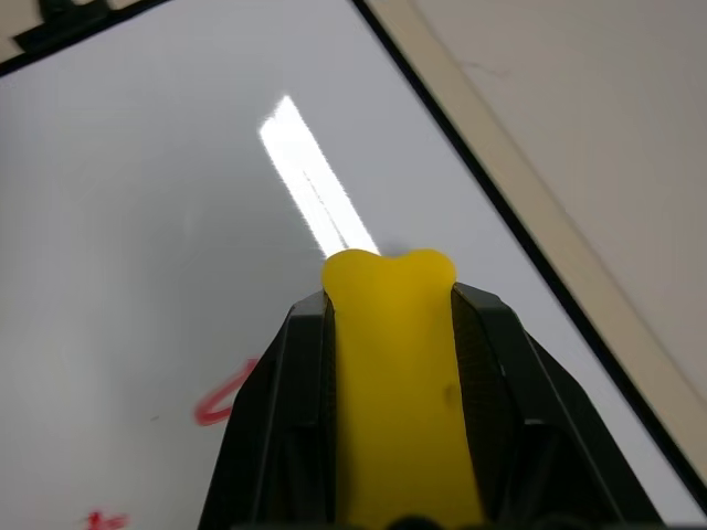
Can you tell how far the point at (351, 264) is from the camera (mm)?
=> 98
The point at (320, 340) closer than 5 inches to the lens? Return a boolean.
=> True
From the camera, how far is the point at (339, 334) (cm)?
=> 9.1
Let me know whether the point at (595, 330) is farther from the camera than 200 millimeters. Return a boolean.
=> False
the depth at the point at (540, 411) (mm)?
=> 62
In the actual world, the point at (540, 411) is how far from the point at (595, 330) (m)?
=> 0.062
